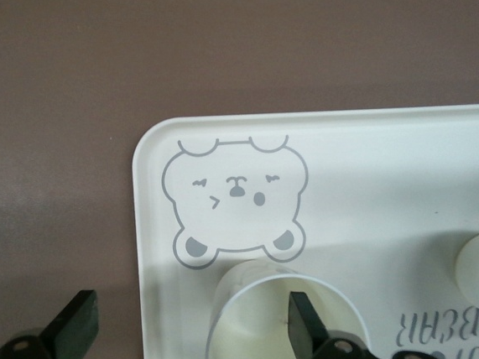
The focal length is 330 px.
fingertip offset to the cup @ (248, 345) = 0.035 metres right / 0.054 metres down / 0.056 metres forward
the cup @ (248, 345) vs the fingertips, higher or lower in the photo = lower
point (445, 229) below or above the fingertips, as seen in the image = above
